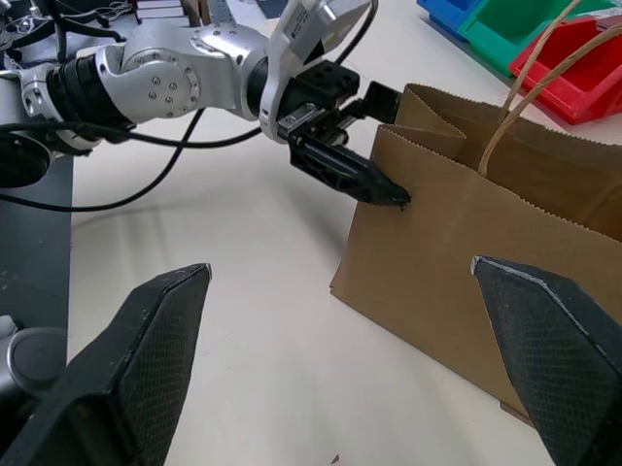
Query: camera to pixel 155,314 distance pls
[a] 2.8 inches
[b] 5.2 inches
Result: [a] 2.8 inches
Query: the depth at pixel 510,240?
[a] 4.0 inches
[b] 14.3 inches
[c] 7.6 inches
Result: [c] 7.6 inches
Query: So how much further back is pixel 392,341 than pixel 555,333, then?
[a] 8.7 inches
[b] 2.7 inches
[c] 4.8 inches
[d] 15.6 inches
Result: [a] 8.7 inches
Query: Which is the far one, pixel 193,96 or pixel 257,237?
[a] pixel 257,237
[b] pixel 193,96
Result: [a] pixel 257,237
Query: What's the distance to pixel 190,291 from the camera position?
[a] 10.1 inches
[b] 5.9 inches
[c] 2.0 inches
[d] 3.4 inches
Result: [d] 3.4 inches
